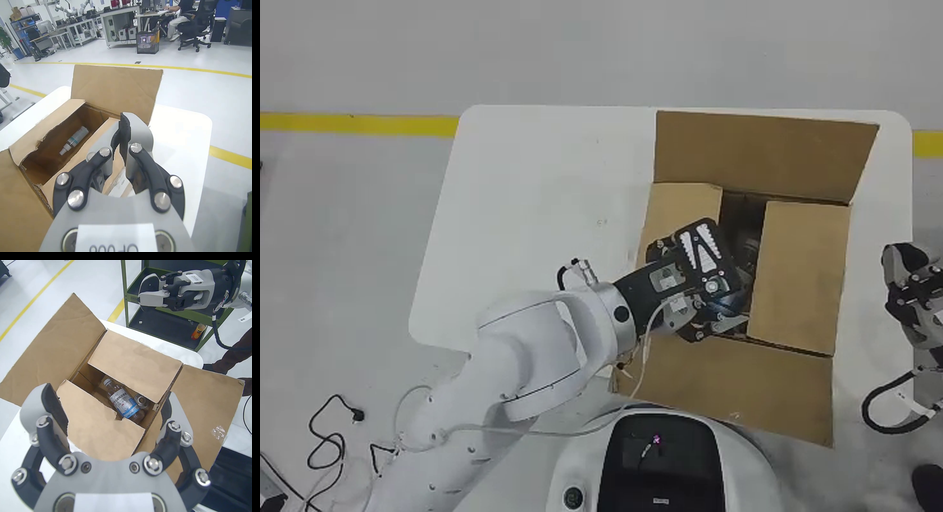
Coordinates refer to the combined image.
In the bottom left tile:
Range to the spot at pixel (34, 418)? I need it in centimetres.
7.5cm

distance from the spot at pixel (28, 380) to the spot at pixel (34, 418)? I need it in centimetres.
23.4cm

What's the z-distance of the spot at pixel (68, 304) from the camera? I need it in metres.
0.266m

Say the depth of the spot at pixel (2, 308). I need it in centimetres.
160.7cm

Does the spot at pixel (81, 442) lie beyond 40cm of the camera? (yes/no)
no

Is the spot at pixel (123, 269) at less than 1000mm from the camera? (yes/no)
yes

